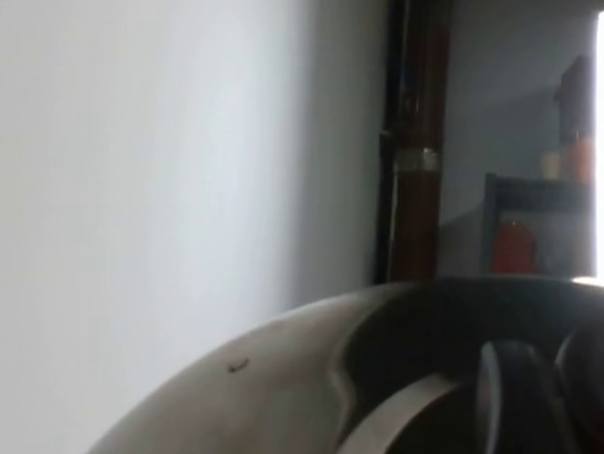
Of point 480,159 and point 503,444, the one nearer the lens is point 503,444.
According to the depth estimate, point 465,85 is two hundred twelve centimetres from the camera.
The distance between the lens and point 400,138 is two hundred five centimetres.
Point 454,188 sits two hundred eight centimetres from the camera.
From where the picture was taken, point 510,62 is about two hundred ten centimetres away.
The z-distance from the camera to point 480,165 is two hundred eight centimetres.
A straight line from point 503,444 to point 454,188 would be two hundred three centimetres long.
